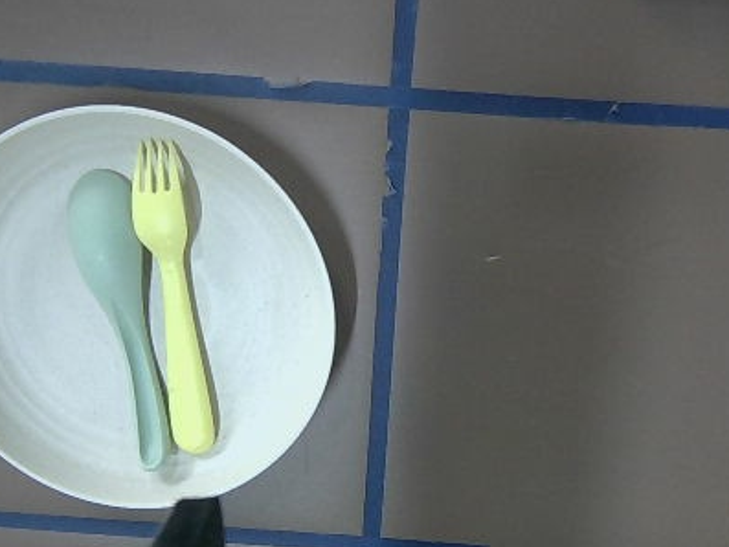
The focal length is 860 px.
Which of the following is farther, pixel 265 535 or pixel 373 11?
pixel 265 535

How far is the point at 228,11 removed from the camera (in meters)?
0.40

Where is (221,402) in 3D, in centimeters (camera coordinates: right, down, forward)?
(-7.3, 6.6, 44.1)

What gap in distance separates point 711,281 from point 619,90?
0.10 meters

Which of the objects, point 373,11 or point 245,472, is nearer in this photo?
point 373,11

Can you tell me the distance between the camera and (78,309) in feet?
1.44

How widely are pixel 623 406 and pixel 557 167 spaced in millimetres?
127

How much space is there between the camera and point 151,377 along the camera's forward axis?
1.415 ft

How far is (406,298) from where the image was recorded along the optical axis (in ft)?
1.40

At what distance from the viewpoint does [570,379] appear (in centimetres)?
42.9

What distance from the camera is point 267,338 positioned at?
434 millimetres

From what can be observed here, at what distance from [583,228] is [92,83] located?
0.24 metres

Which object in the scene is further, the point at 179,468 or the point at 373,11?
the point at 179,468

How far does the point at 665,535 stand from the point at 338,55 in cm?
29.8

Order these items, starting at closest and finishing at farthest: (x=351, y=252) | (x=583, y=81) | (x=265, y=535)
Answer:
(x=583, y=81) → (x=351, y=252) → (x=265, y=535)

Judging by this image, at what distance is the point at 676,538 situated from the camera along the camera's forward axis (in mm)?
444

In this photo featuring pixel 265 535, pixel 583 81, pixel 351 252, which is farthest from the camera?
pixel 265 535

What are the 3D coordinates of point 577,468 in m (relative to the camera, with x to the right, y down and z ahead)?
(0.111, 0.102, 0.440)

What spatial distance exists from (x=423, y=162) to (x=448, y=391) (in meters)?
0.12

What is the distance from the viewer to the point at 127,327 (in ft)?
1.40

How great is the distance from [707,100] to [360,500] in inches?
10.43

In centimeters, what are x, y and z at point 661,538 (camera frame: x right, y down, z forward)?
(15.9, 14.2, 44.5)

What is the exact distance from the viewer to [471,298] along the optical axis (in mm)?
423
